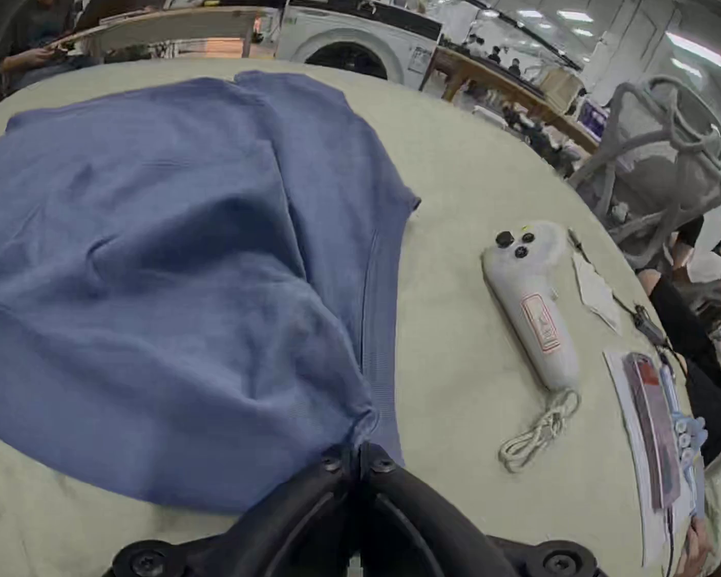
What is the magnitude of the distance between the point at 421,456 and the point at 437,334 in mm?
68

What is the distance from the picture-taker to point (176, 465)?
78 millimetres

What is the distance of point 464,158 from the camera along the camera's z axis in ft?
1.251

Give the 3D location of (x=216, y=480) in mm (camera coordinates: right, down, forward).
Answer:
(-51, 66, 78)

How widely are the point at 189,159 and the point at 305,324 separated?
0.159 m

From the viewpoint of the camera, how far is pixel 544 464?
0.398 feet

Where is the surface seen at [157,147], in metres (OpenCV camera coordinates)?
(-0.160, -0.118, 0.180)

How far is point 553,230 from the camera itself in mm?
183

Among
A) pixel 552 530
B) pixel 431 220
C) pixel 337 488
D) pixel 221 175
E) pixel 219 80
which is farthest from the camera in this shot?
pixel 219 80

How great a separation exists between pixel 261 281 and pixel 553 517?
0.202 m

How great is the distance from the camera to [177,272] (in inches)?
5.01

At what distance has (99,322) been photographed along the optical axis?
9.4cm

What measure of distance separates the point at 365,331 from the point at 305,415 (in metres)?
0.053

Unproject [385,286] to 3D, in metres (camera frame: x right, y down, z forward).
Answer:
(0.014, -0.001, 0.163)

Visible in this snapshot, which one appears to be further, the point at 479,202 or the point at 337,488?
the point at 479,202

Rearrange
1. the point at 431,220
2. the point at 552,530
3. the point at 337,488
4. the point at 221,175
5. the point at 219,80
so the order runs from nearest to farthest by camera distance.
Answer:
the point at 337,488, the point at 552,530, the point at 221,175, the point at 431,220, the point at 219,80

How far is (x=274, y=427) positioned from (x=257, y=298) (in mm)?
61

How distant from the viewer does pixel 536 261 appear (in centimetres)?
17.8

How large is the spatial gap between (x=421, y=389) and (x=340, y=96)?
0.370m

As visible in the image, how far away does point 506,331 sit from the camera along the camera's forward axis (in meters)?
0.177

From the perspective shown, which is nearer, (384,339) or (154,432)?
(154,432)

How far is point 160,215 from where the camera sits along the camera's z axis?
5.30 inches

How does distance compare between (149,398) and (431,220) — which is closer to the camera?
(149,398)
